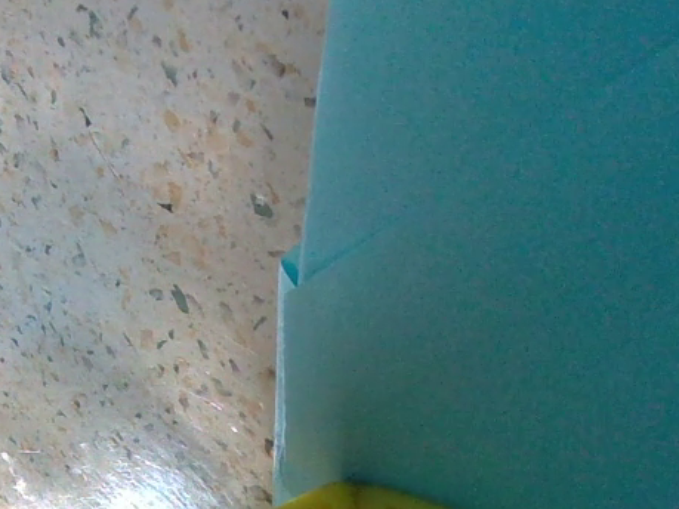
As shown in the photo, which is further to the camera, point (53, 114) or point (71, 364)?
point (71, 364)

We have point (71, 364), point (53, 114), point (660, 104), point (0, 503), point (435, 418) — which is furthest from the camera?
point (0, 503)

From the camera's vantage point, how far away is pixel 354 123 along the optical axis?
7.0 centimetres

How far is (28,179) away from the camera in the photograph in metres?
0.114

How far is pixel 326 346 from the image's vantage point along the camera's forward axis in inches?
3.15

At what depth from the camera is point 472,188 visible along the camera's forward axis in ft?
0.208

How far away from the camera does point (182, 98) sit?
0.087 m

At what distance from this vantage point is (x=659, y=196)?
2.12 inches

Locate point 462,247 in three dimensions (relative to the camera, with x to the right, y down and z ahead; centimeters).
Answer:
(1.4, -0.1, 6.6)

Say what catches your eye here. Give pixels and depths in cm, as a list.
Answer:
- layered paper (559, 219): 5.9 cm

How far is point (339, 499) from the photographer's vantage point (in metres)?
0.081

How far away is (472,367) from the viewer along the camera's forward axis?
6.9cm

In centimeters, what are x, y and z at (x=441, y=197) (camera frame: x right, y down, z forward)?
(1.2, -0.6, 6.6)

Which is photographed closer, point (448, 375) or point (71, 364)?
point (448, 375)

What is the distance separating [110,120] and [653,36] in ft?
0.260

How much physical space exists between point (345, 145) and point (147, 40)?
0.038 metres

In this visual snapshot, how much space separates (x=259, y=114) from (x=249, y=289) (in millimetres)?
27

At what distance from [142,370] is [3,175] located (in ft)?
0.160
